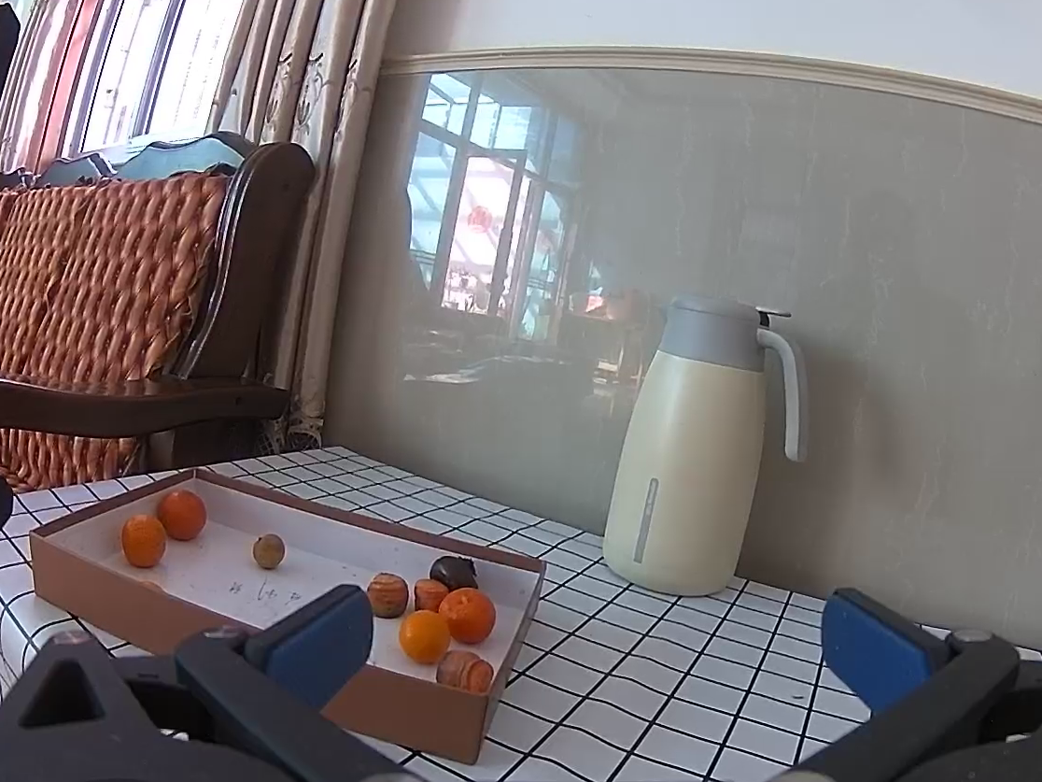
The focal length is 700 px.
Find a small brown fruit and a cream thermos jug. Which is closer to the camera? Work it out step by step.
Small brown fruit: pixel (395, 592), depth: about 47.7 cm
Cream thermos jug: pixel (691, 453), depth: about 62.0 cm
Compare the depths: 47.7 < 62.0
Closer: small brown fruit
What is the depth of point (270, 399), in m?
0.87
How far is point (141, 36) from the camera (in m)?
1.55
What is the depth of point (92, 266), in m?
0.91
